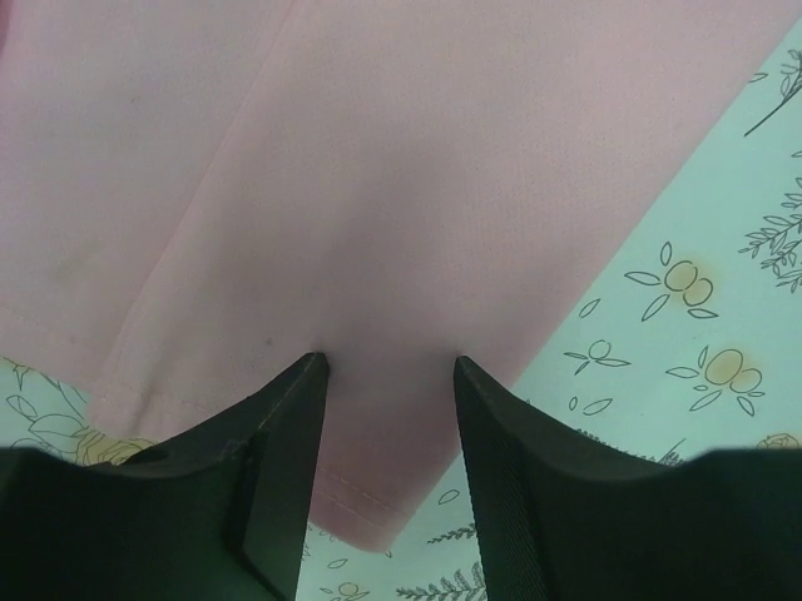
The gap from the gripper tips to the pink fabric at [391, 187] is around 53mm.
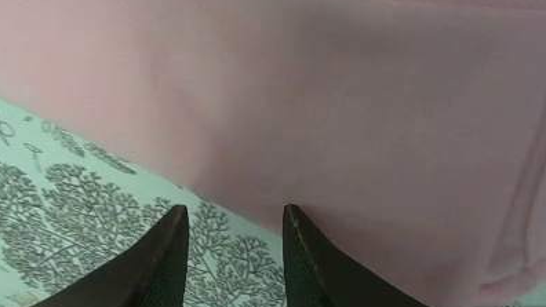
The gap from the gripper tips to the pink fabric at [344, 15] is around 63mm.
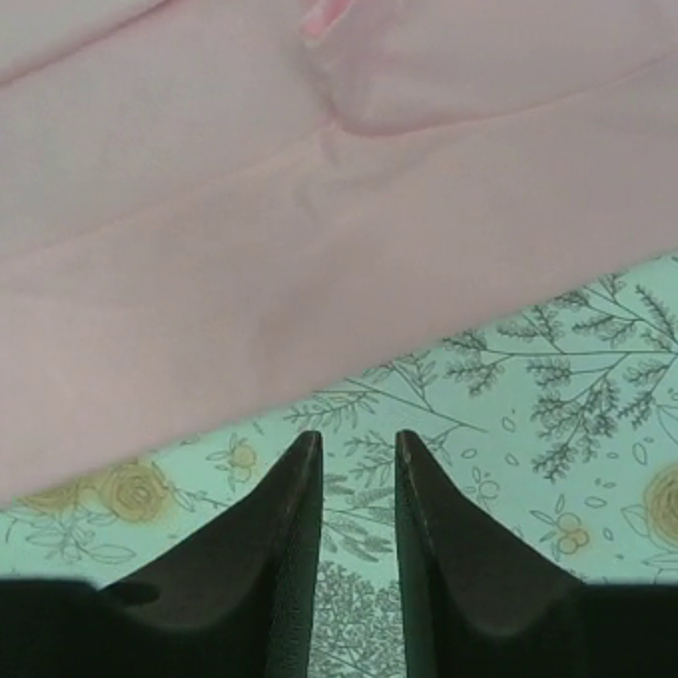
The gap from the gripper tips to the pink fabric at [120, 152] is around 231mm.
